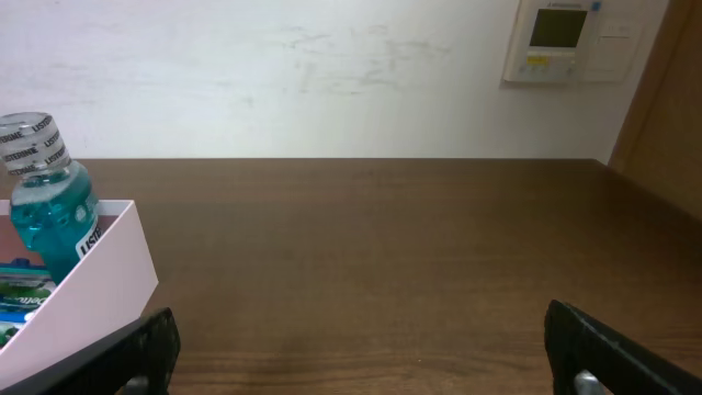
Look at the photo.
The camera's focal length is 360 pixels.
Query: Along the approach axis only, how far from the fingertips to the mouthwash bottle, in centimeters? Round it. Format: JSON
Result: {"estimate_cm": 13}
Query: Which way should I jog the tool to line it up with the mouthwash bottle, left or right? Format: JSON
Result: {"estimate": "left"}
